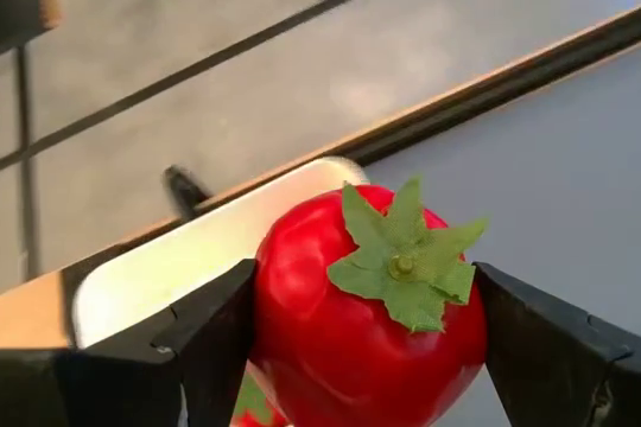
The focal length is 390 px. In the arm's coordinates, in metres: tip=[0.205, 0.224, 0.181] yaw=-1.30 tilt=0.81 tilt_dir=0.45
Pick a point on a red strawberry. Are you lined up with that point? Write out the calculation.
Red strawberry: at (347, 320)
Going straight down, the gripper lands at: (361, 284)
Gap right in the image ≈ -0.001 m
Gap up in the image ≈ -0.014 m
Image right, in the arm's axes = (cos(yaw), sin(yaw)) = (cos(-1.30), sin(-1.30)) = (0.267, -0.964)
Image up, in the arm's axes = (-sin(yaw), cos(yaw)) = (0.964, 0.267)
Move = gap right × image right + gap up × image up = -0.001 × (0.267, -0.964) + (-0.014) × (0.964, 0.267) = (-0.014, -0.003) m
Target = tip + move = (0.205, 0.224) + (-0.014, -0.003) = (0.191, 0.221) m
Distance to move = √((-0.014)² + (-0.003)²) = 0.014 m
Lined up (within 0.02 m)? 0.014 < 0.02, so yes
